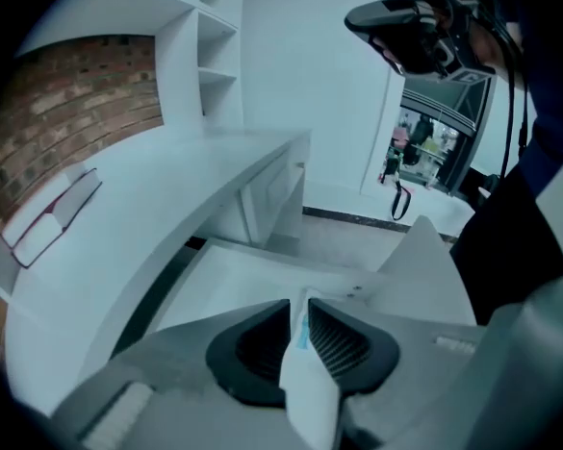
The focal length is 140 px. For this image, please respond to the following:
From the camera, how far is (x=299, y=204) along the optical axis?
91.3cm

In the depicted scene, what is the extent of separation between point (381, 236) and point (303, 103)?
3.988 feet

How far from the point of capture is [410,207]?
941 mm

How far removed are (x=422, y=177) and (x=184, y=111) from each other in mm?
1792

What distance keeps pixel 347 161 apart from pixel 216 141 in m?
0.869

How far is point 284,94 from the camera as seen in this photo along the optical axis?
0.724m

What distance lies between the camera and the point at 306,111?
2.490 feet

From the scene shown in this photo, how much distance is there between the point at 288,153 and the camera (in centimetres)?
33.5

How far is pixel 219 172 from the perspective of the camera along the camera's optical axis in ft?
0.580

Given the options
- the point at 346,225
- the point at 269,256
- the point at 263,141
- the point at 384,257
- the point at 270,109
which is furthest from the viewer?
the point at 346,225

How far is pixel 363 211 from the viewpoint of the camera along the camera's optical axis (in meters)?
1.104

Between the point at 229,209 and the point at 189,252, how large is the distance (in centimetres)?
21.8

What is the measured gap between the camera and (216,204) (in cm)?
14.5

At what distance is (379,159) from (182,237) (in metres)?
1.097

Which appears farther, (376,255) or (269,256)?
(376,255)

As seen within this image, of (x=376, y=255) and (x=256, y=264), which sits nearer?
(x=256, y=264)

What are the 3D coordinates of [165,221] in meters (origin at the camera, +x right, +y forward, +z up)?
(-0.104, 0.112, 0.003)

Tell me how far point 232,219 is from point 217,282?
13.3 cm

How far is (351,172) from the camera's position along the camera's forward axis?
935 mm

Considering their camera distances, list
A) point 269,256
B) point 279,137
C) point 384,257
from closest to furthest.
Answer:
point 269,256 → point 279,137 → point 384,257

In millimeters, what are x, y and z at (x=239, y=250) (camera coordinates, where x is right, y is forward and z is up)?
(-73, 244, -44)

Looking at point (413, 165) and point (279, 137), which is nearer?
point (279, 137)

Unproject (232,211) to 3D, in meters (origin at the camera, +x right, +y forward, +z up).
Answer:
(-0.076, 0.219, 0.021)
